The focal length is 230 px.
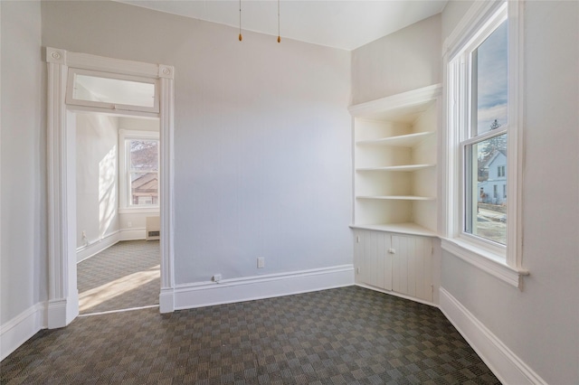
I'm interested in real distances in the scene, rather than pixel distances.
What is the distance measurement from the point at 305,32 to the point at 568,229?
8.98 ft

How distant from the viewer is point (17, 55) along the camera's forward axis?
1790mm

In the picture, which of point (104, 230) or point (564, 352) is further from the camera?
point (104, 230)

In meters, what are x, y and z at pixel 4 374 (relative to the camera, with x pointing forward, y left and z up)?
(1.51, 1.88, -1.20)

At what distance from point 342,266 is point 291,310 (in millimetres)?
893

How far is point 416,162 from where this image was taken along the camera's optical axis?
2947mm

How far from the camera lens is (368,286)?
9.17ft

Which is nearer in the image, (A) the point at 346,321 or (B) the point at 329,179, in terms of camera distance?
(A) the point at 346,321

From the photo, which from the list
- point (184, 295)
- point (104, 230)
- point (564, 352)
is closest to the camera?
point (564, 352)

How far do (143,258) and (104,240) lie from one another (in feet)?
4.02

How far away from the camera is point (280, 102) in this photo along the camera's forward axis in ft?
8.71

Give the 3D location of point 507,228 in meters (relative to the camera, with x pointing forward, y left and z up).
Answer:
(1.45, -1.38, -0.23)

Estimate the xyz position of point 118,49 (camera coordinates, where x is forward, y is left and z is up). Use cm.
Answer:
(218, 163, 136)

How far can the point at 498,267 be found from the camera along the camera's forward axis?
58.8 inches

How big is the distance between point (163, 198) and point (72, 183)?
827 millimetres

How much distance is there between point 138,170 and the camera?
5250 millimetres

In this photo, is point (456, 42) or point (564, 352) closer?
point (564, 352)

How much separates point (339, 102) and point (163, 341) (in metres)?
3.02

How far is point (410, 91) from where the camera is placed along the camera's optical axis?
2.42 meters

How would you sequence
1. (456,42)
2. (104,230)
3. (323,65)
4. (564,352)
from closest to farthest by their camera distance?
(564,352), (456,42), (323,65), (104,230)

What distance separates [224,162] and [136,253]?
10.1ft

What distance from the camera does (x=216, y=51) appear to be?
2447 millimetres

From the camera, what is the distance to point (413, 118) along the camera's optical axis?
9.59 ft
